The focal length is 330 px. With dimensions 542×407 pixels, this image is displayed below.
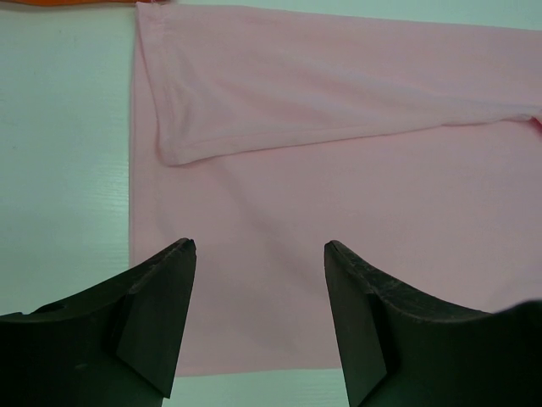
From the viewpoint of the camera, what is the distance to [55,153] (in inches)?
10.50

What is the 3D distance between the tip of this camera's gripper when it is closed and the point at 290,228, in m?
0.149

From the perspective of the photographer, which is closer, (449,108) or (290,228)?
(290,228)

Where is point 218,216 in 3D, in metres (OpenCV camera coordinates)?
(-0.047, 0.007, 0.287)

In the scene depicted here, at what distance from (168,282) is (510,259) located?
0.356 metres

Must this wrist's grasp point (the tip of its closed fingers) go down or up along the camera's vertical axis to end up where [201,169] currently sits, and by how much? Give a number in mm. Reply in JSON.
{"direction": "up", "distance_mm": 50}

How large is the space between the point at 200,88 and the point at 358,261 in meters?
0.234

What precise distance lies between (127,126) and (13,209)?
110 millimetres

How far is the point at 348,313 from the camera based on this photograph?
105mm

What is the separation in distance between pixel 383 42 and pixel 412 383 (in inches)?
13.03

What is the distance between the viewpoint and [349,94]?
311 millimetres

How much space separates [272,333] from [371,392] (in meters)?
0.220

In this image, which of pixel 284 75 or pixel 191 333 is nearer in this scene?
pixel 191 333

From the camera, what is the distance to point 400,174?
31.8 centimetres

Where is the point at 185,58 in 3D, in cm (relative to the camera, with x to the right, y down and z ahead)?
(-7.6, -13.1, 28.7)

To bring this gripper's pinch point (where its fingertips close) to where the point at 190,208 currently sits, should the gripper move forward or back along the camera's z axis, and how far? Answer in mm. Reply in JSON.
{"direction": "forward", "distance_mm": 133}

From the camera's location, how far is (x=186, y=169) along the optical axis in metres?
0.284

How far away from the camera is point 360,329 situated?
0.300 feet

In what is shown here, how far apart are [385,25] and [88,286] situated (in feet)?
1.179

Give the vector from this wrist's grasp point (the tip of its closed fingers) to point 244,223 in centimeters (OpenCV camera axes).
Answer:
(-2.0, -0.3, 14.1)

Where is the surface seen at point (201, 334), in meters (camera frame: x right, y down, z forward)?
(-0.062, 0.107, 0.281)

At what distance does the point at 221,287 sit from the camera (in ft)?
0.935

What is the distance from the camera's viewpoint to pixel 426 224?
12.60 inches

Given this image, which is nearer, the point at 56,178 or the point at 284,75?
the point at 56,178

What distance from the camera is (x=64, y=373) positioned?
6.0 cm
